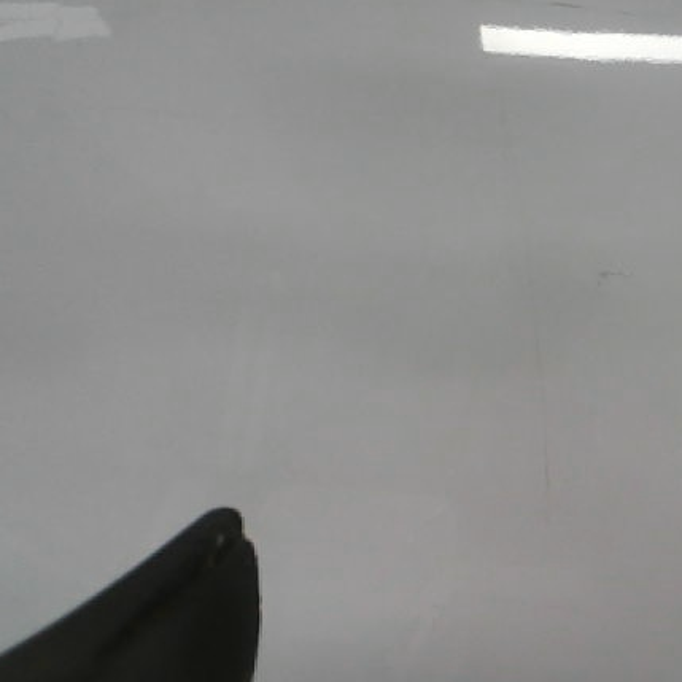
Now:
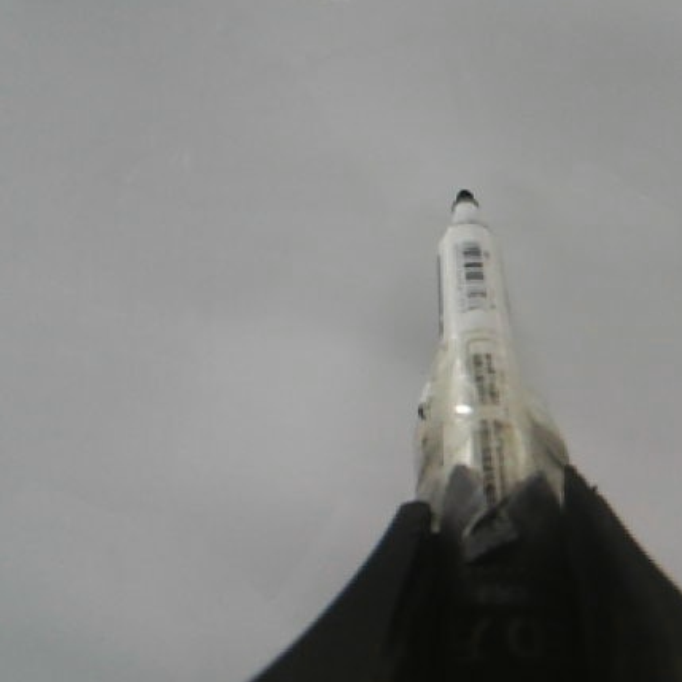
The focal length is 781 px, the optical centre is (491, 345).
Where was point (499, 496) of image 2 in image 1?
moved
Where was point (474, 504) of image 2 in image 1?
moved
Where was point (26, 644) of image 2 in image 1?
out of view
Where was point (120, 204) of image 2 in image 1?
out of view
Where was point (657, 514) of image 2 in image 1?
[329, 237]
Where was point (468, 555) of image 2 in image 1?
on the gripper
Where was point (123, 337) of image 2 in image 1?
out of view
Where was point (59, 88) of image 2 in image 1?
out of view
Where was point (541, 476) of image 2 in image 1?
moved
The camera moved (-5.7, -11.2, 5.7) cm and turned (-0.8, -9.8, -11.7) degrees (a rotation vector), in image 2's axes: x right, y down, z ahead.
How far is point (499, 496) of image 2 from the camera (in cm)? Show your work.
Same point in image 1: it moved, so can't triangulate
Estimated depth ~ 10.9 cm
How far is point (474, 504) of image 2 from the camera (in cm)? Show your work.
Same point in image 1: it moved, so can't triangulate
Estimated depth ~ 10.7 cm
